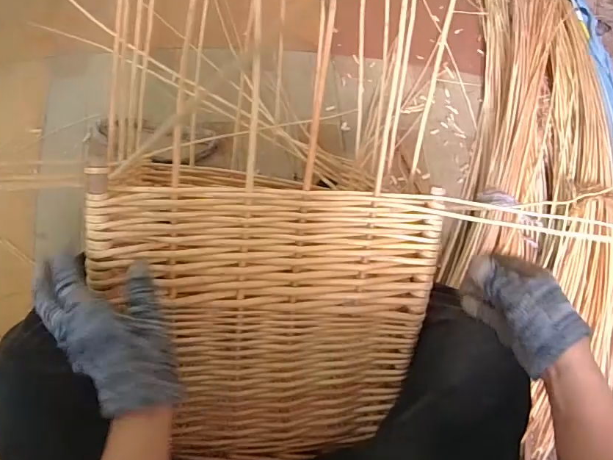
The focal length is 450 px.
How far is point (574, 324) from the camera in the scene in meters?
0.29

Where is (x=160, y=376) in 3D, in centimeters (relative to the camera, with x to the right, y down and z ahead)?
(-10.1, 10.1, 29.0)

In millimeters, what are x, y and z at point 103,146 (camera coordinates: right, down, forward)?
(-369, -160, 763)

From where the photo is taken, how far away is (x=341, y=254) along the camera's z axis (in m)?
0.40

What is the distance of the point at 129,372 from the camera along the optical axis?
0.28 m

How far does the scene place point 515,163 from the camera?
865mm

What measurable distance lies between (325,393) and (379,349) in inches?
2.74

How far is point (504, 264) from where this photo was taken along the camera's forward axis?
13.60 inches

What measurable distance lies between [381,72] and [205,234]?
0.70m

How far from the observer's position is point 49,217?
70.1 centimetres

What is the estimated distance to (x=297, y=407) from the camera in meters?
0.42

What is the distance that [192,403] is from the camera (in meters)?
0.40

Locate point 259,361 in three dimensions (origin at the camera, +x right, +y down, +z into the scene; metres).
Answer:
(-0.043, 0.121, 0.405)

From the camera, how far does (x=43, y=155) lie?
0.73 meters

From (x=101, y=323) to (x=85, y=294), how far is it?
27 mm

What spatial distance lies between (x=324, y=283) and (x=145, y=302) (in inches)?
6.42
